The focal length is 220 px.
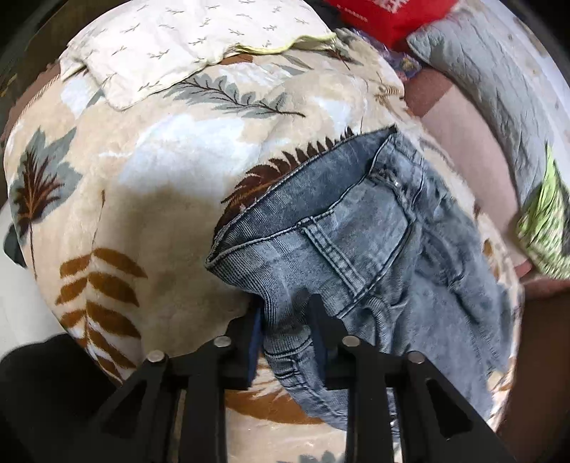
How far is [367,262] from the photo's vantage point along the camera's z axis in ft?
0.432

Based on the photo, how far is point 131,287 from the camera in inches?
3.74

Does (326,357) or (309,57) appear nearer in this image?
(326,357)

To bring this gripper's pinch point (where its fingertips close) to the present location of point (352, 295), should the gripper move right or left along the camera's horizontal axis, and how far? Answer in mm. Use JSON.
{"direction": "right", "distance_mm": 40}

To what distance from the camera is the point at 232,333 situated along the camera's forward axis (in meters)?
0.086

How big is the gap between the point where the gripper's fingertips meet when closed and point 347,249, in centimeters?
5.0

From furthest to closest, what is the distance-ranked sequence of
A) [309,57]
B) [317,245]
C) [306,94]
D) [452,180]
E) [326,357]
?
[452,180] → [309,57] → [306,94] → [317,245] → [326,357]

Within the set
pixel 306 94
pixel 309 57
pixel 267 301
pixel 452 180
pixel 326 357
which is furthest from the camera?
pixel 452 180

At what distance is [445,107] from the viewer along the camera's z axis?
349mm

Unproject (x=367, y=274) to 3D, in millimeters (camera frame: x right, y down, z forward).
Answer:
(51, 19, 128)

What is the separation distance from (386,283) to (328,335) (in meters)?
0.069

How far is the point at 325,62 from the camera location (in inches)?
11.31

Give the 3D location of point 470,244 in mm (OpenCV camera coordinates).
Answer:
(203, 0, 175)

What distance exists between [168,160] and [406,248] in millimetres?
184

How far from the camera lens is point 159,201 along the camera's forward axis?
0.114 metres

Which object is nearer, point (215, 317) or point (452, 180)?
point (215, 317)

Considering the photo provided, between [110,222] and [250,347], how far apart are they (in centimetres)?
10.4

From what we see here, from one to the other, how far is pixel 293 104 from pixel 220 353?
7.25 inches

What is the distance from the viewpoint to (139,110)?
0.413 ft

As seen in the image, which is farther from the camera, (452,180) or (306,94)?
(452,180)

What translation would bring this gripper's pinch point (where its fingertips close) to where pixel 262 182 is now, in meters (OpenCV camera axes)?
(-0.013, -0.074, 0.003)

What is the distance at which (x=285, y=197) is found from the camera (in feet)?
0.457

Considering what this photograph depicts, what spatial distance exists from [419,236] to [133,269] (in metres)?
0.215

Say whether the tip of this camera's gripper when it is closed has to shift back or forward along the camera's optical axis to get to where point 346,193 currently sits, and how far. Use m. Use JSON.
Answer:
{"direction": "forward", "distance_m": 0.035}

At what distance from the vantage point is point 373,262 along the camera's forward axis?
0.438 ft

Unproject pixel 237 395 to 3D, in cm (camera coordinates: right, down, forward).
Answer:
(-2.6, 8.5, 10.0)

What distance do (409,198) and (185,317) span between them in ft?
0.690
